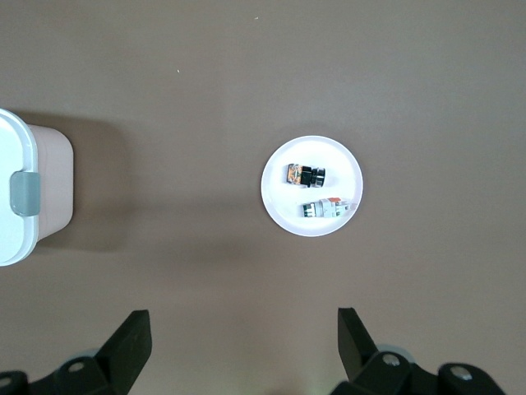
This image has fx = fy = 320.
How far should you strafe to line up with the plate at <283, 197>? 2.0 in to the right.
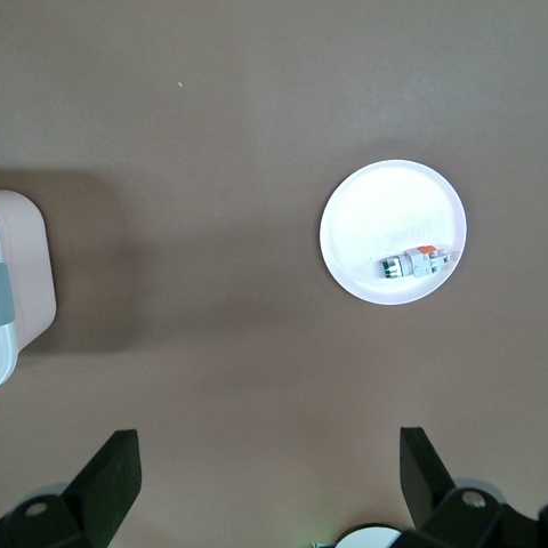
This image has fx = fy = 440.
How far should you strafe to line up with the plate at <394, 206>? 5.4 in to the right.
